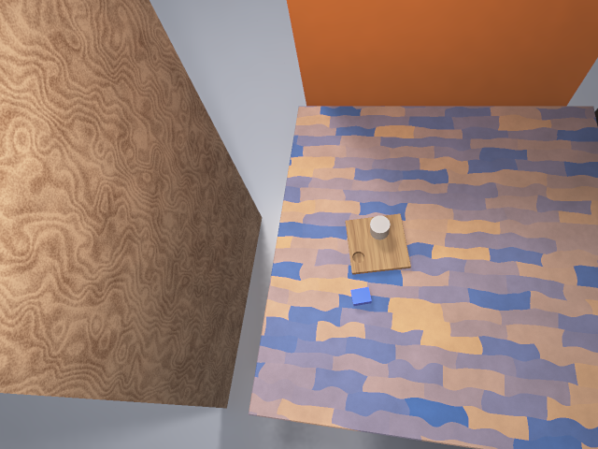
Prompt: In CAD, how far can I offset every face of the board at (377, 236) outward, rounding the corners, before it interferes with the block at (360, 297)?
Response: Approx. 0.036 m

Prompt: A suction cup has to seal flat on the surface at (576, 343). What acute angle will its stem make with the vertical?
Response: Approx. 0°

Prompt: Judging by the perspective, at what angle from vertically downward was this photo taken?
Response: Approx. 27°

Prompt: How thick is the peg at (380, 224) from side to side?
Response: Approx. 0.042 m

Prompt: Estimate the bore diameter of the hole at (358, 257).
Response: Approx. 0.026 m

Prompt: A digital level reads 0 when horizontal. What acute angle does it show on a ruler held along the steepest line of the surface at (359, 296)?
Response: Approx. 0°

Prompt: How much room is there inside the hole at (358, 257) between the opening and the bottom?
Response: Approx. 0.010 m

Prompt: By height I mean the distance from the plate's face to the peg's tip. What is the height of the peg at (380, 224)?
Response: Approx. 0.036 m

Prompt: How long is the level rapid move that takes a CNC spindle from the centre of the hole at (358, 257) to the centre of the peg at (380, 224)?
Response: Approx. 0.077 m

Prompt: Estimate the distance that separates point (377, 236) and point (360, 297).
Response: Approx. 0.139 m

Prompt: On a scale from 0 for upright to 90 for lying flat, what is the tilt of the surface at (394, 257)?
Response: Approx. 90°

